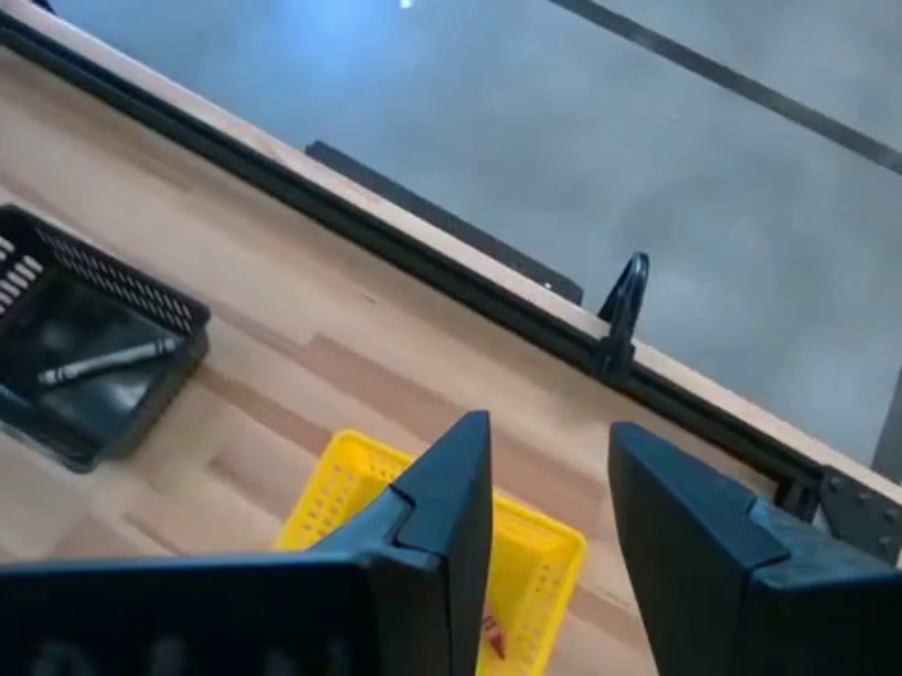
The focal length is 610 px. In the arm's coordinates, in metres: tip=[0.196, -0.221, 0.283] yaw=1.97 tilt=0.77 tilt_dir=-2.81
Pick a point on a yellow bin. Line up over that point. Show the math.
Yellow bin: pixel (538, 553)
Going straight down, the gripper lands at: (496, 555)
Gap right in the picture ≈ 0.026 m
Gap up in the picture ≈ 0.001 m
Picture right, in the arm's axes = (cos(yaw), sin(yaw)) = (cos(1.97), sin(1.97)) = (-0.389, 0.921)
Picture up, in the arm's axes = (-sin(yaw), cos(yaw)) = (-0.921, -0.389)
Move = gap right × picture right + gap up × picture up = 0.026 × (-0.389, 0.921) + 0.001 × (-0.921, -0.389) = (-0.011, 0.024) m
New position = tip + move = (0.196, -0.221) + (-0.011, 0.024) = (0.185, -0.197) m
Distance to move = √((-0.011)² + 0.024²) = 0.026 m
Lined up before moving (within 0.02 m)? 0.026 ≥ 0.02, so no
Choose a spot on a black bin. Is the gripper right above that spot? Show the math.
Black bin: pixel (29, 307)
Going straight down, the gripper lands at: (496, 555)
Gap right in the picture ≈ -0.316 m
Gap up in the picture ≈ 0.149 m
Picture right, in the arm's axes = (cos(yaw), sin(yaw)) = (cos(1.97), sin(1.97)) = (-0.389, 0.921)
Picture up, in the arm's axes = (-sin(yaw), cos(yaw)) = (-0.921, -0.389)
Move = gap right × picture right + gap up × picture up = -0.316 × (-0.389, 0.921) + 0.149 × (-0.921, -0.389) = (-0.014, -0.349) m
New position = tip + move = (0.196, -0.221) + (-0.014, -0.349) = (0.182, -0.570) m
Distance to move = √((-0.014)² + (-0.349)²) = 0.349 m
Lined up (within 0.02 m)? 0.349 ≥ 0.02, so no
